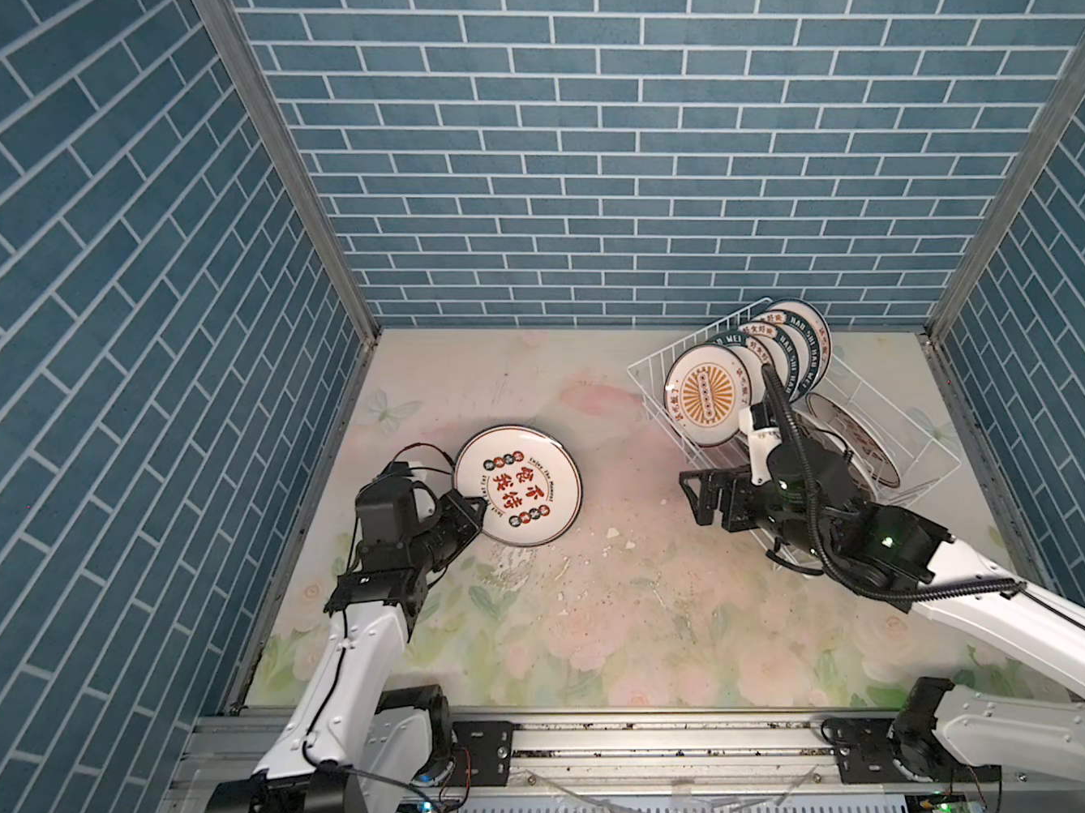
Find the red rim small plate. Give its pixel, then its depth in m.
(822, 330), 1.030 m
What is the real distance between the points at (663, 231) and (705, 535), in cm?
53.9
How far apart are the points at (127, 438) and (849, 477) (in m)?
0.773
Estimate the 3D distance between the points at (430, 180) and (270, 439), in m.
0.491
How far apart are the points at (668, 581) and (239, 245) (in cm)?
80.0
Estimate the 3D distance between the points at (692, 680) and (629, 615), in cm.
12.2
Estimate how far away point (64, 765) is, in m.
0.602
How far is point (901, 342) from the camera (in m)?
1.235
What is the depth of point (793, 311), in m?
1.068
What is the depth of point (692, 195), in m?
1.033
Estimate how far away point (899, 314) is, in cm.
125.3
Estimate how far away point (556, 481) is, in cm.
93.1
